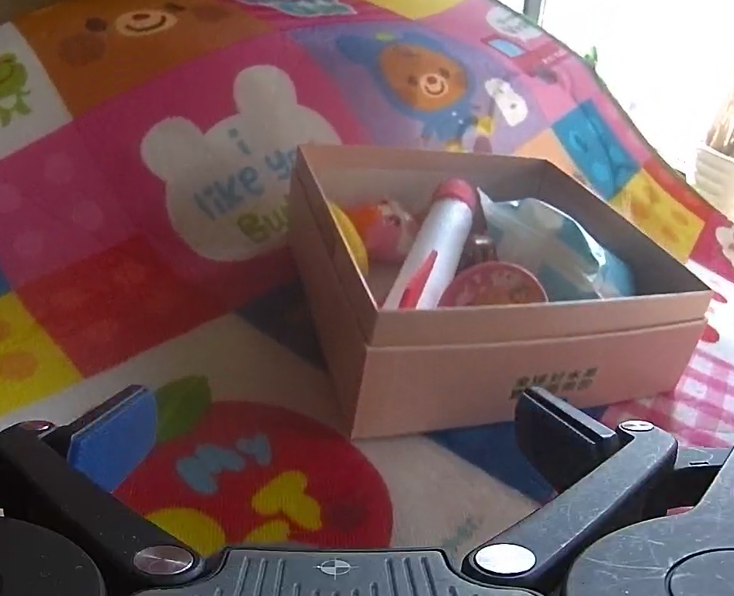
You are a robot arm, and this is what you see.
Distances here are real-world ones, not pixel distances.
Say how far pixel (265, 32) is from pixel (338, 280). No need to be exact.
Roughly 29 centimetres.
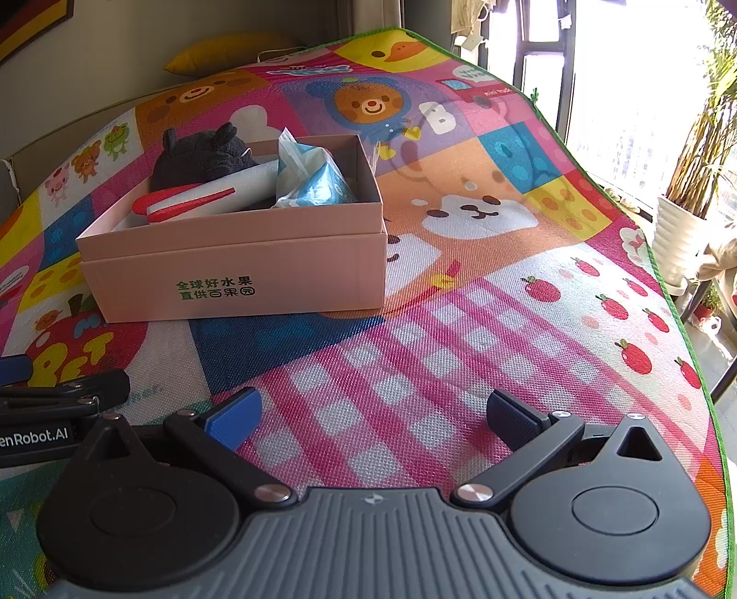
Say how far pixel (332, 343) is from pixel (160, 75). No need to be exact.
Roughly 132 centimetres.
